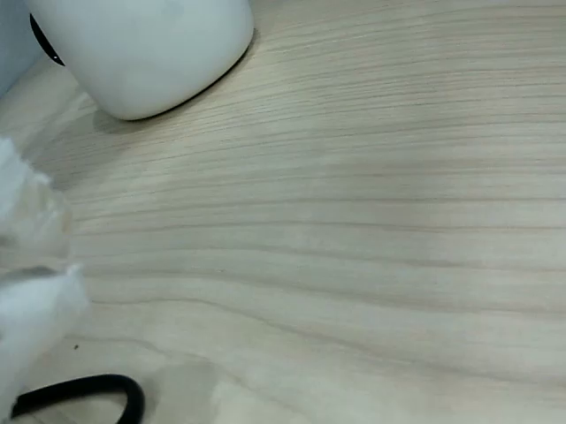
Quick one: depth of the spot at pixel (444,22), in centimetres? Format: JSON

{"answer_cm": 7}

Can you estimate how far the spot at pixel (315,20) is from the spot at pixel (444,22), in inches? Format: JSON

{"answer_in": 1}

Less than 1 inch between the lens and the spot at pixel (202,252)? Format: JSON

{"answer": false}

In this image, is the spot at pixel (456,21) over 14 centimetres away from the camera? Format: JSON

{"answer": false}

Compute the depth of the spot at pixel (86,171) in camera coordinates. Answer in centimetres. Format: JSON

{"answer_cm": 8}

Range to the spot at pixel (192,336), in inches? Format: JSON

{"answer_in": 2}

